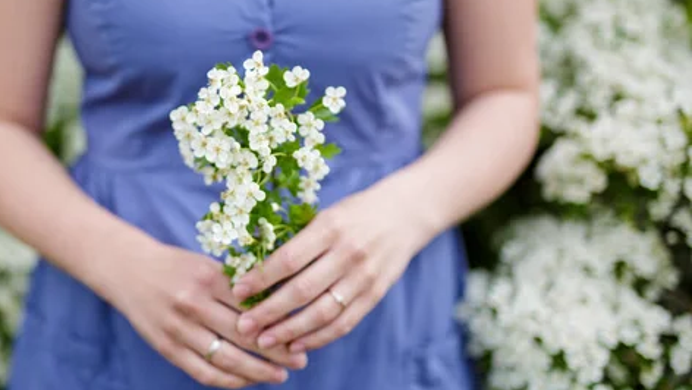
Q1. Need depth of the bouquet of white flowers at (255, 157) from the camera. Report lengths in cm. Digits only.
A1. 94.3

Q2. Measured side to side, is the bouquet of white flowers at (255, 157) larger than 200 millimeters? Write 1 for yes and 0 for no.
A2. 0

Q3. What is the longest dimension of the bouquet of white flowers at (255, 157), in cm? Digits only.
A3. 18.0

